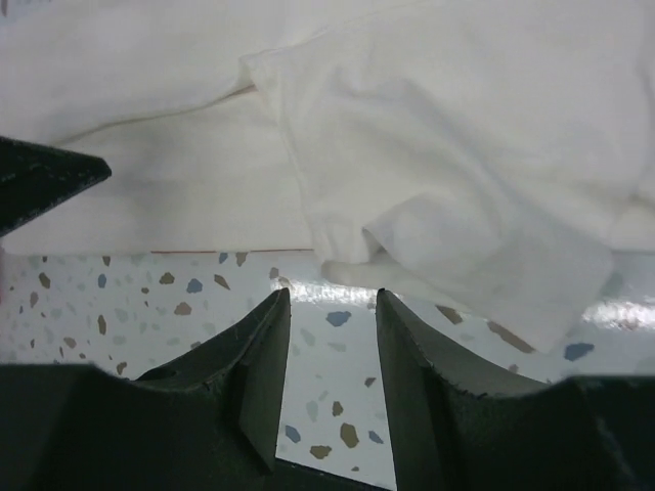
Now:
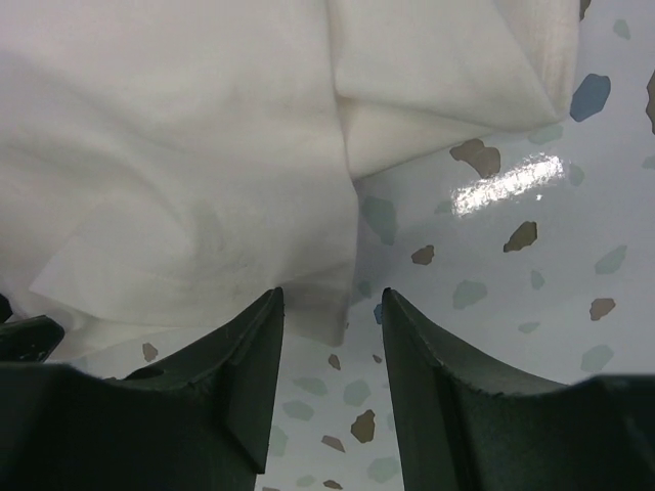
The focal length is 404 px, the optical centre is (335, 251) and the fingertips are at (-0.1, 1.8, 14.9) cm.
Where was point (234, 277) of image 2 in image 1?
[504, 279]
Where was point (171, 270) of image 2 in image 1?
[471, 257]
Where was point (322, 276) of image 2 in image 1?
[560, 305]
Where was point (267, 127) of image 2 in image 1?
[564, 192]
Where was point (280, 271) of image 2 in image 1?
[535, 288]
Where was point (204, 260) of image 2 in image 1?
[496, 260]
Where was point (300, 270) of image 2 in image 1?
[548, 292]
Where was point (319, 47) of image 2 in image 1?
[639, 159]
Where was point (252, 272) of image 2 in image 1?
[517, 281]
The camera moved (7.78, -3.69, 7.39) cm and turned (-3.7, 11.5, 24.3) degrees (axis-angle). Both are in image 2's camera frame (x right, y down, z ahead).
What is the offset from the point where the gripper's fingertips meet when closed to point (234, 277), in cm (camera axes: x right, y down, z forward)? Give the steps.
Same point in image 1: (504, 279)
Lens distortion: small
With the camera's turn undone = (504, 279) rotated by (3.7, -11.5, -24.3) degrees = (409, 201)
Shift in x = 409 - 234 = 175 px
Pixels from centre = 409 - 335 = 74 px
Depth = (focal length × move right - pixels from centre × move ahead) / shift = (404 × 7.78 - 74 × 7.39) / 175 = (3143.12 - 546.86) / 175 = 2596.26 / 175 = 14.8 cm
Right of the camera = (x - centre x) × depth / focal length = (234 - 335) × 14.8 / 404 = -3.7 cm
Down from the camera = (y - centre y) × depth / focal length = (277 - 251) × 14.8 / 404 = 1.0 cm
Offset = (right, down, depth) - fingertips = (-3.7, 1.0, 14.8) - (-0.1, 1.8, 14.9) = (-3.6, -0.8, -0.1) cm
Is that point where the fingertips would close? maybe
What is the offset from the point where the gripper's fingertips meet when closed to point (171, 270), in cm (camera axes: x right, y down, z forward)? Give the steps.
Same point in image 1: (471, 257)
Lens distortion: small
With the camera's turn undone = (471, 257) rotated by (3.7, -11.5, -24.3) degrees = (374, 194)
Shift in x = 374 - 171 = 203 px
Pixels from centre = 374 - 335 = 39 px
Depth = (focal length × move right - pixels from centre × move ahead) / shift = (404 × 7.78 - 39 × 7.39) / 203 = (3143.12 - 288.21) / 203 = 2854.91 / 203 = 14.1 cm
Right of the camera = (x - centre x) × depth / focal length = (171 - 335) × 14.1 / 404 = -5.7 cm
Down from the camera = (y - centre y) × depth / focal length = (270 - 251) × 14.1 / 404 = 0.7 cm
Offset = (right, down, depth) - fingertips = (-5.7, 0.7, 14.1) - (-0.1, 1.8, 14.9) = (-5.6, -1.1, -0.8) cm
Is that point where the fingertips would close? no
